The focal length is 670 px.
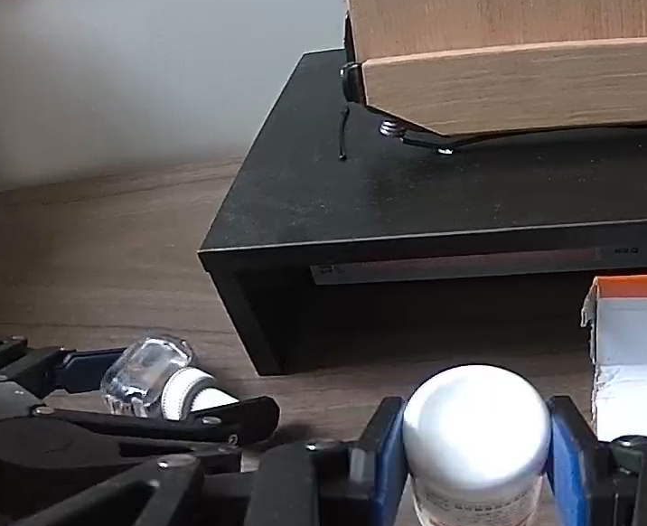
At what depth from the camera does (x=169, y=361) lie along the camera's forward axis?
297 mm

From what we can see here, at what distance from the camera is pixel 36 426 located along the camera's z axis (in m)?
0.21

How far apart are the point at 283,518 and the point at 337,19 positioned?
38.7 centimetres

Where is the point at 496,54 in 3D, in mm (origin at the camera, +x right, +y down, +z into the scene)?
(67, -84, 254)

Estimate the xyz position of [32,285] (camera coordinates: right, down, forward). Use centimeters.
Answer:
(-19.9, 1.5, 42.8)

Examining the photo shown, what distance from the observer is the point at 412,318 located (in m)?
0.32

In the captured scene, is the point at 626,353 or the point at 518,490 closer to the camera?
the point at 518,490

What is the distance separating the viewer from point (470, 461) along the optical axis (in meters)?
0.12

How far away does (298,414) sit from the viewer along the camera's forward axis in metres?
0.29

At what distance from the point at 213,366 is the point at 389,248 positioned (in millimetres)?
125

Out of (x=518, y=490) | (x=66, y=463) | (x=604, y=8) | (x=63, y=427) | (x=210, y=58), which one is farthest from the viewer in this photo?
(x=210, y=58)

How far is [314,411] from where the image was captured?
291mm

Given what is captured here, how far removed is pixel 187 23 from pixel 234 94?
6.2 cm

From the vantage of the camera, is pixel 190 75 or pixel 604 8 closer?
pixel 604 8

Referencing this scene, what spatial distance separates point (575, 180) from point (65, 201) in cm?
40.4

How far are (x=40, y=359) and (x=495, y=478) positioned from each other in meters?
0.22

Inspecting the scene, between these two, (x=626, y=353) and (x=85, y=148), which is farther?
(x=85, y=148)

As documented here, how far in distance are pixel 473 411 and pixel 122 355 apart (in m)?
0.22

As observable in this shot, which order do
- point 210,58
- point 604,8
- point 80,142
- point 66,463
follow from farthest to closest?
point 80,142 → point 210,58 → point 604,8 → point 66,463

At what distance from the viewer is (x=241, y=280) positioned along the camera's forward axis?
0.917ft

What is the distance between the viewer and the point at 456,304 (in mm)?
319

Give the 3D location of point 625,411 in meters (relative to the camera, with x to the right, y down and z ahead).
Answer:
(0.117, 0.060, 0.241)

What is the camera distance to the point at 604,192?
0.24 m
